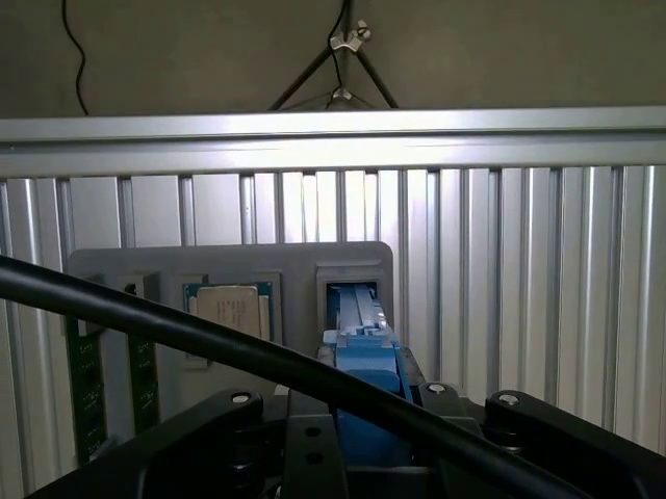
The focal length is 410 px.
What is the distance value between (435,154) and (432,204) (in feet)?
0.105

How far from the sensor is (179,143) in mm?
261

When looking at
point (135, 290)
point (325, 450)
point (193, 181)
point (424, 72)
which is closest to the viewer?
point (325, 450)

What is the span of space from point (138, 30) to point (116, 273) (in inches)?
42.37

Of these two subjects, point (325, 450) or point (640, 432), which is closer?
point (325, 450)

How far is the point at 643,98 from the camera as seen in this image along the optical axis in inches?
43.66

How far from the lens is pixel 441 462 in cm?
7.8

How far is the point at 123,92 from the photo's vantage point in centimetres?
106.9

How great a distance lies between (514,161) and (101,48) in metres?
1.182

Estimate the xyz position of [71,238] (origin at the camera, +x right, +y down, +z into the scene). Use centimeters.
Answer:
(-16.9, -1.0, 26.3)

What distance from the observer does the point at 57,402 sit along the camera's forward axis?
10.71 inches

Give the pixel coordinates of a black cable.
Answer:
(208, 338)

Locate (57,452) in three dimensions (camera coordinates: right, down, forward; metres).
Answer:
(-0.187, 0.135, 0.275)

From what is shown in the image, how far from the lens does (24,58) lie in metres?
1.062

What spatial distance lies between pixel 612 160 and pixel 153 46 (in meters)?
1.143

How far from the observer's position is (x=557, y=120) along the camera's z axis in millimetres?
262

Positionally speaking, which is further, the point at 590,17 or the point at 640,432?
the point at 590,17

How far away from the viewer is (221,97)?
107.4cm

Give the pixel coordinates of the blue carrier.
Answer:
(364, 348)
